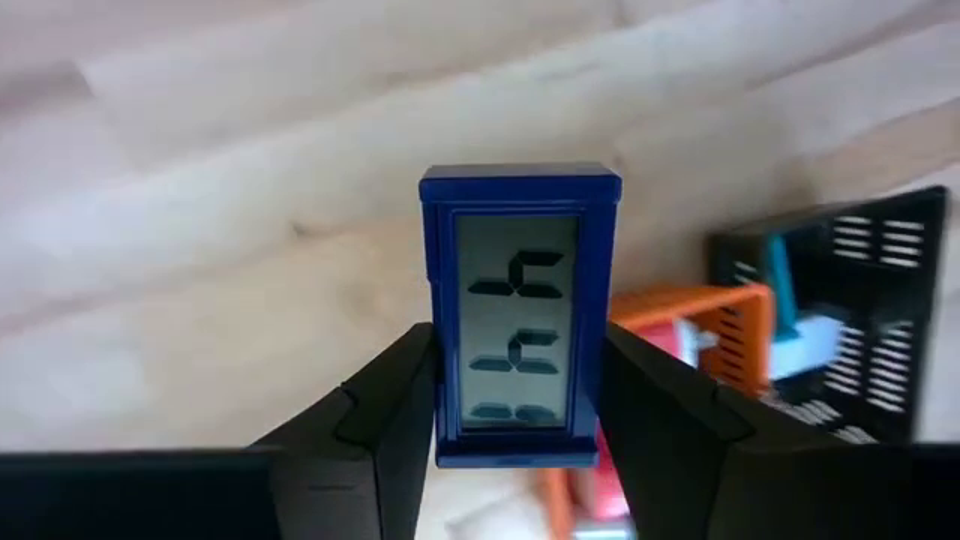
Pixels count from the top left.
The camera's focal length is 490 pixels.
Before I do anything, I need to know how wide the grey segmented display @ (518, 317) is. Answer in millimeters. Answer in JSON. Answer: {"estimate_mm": 22}
